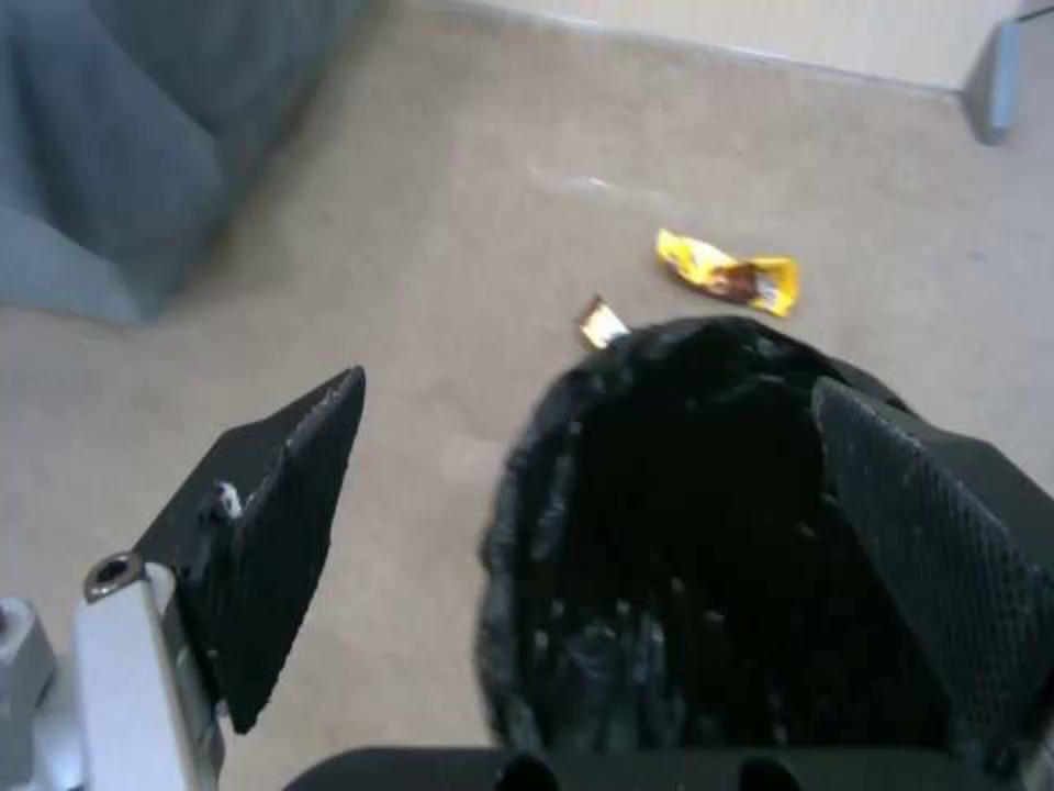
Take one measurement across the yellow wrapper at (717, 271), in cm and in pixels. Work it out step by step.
True size: about 18.3 cm
Edge pixels: (656, 258), (799, 290)
Size in pixels = sqrt((799 - 656)^2 + (290 - 258)^2) = 147 px
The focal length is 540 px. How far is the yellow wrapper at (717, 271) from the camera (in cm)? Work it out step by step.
Depth = focal length * true size / size in pixels = 540 * 18.3 / 147 = 67.2 cm
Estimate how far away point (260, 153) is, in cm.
78.9
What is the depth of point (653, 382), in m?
0.324
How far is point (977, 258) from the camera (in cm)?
76.4
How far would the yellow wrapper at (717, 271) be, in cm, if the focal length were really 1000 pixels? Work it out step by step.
Depth = focal length * true size / size in pixels = 1000 * 18.3 / 147 = 124.5 cm
